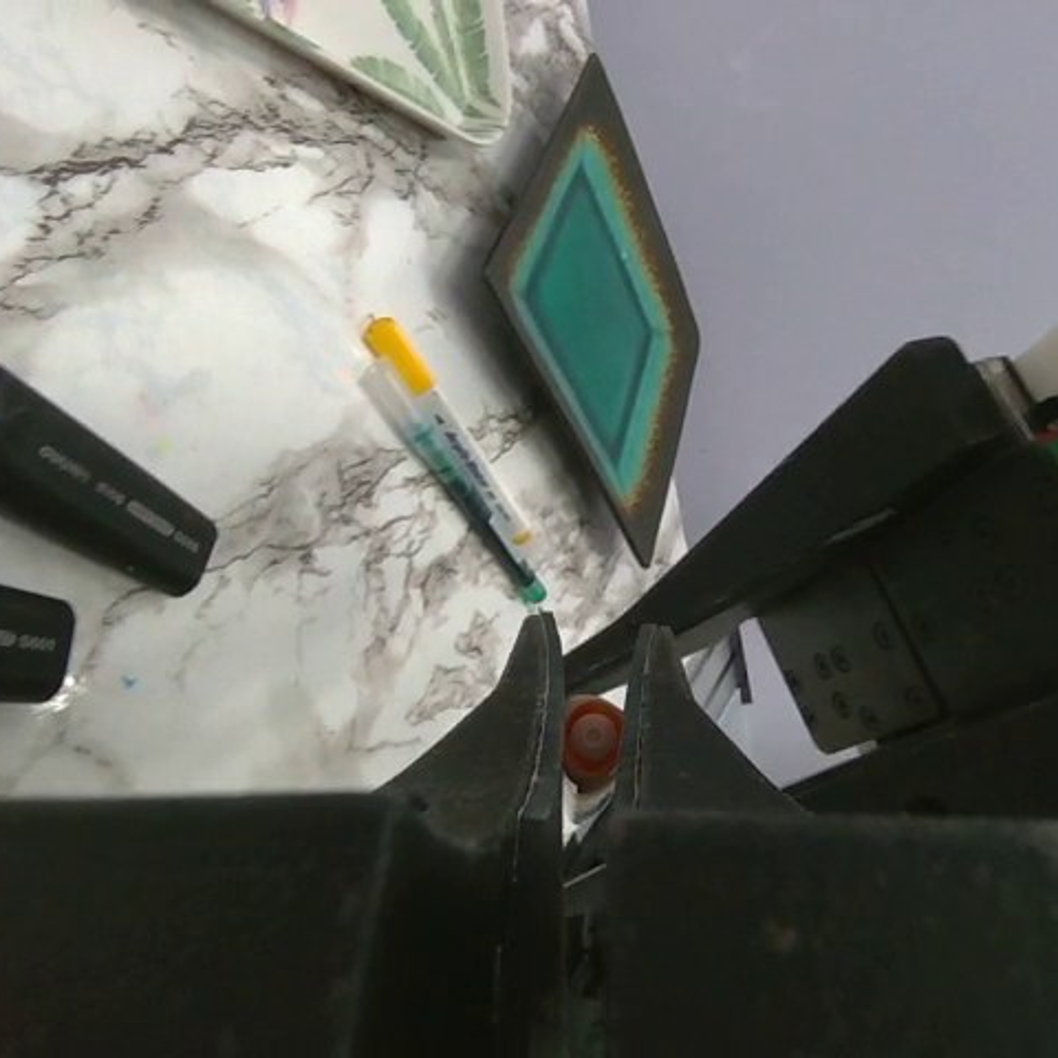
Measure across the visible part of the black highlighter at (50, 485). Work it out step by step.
True span ≈ 2.5 cm
Edges: (23, 522), (90, 431)
Span in the image = √((90 - 23)² + (522 - 431)²) = 113 px
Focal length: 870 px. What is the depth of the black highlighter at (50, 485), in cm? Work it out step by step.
Depth = focal length × true span / span in the image = 870 × 2.5 / 113 = 19.2 cm
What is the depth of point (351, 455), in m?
0.304
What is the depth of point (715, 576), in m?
0.168
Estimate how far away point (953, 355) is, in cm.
14.4
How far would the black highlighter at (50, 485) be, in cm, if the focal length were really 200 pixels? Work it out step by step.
Depth = focal length × true span / span in the image = 200 × 2.5 / 113 = 4.4 cm
